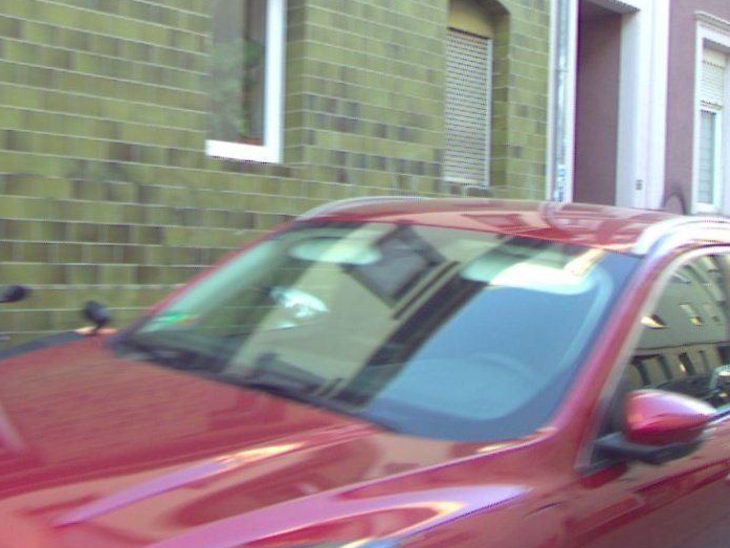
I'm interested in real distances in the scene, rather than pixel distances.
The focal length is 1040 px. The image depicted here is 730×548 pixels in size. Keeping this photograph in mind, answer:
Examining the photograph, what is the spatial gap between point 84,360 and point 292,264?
2.65 ft

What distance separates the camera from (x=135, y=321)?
3.46 metres

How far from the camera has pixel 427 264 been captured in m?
3.26

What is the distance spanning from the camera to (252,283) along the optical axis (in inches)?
147

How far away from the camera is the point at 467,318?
12.5 feet

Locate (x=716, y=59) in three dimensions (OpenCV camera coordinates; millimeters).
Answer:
(4072, -2489, 13608)

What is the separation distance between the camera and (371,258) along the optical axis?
3.31 metres

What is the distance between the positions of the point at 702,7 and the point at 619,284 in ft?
34.8

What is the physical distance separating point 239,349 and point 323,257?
50 centimetres

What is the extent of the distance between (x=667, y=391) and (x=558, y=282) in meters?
1.33

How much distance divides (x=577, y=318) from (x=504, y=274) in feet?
1.34

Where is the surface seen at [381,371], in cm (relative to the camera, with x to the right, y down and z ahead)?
(5, 37, 421)

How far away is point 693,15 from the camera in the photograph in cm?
1261

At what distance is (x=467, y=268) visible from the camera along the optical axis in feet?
11.1

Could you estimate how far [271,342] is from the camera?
3084mm

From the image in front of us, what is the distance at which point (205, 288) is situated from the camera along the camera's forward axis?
3570 mm

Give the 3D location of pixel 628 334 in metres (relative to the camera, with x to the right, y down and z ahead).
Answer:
(0.64, 0.15, 2.81)
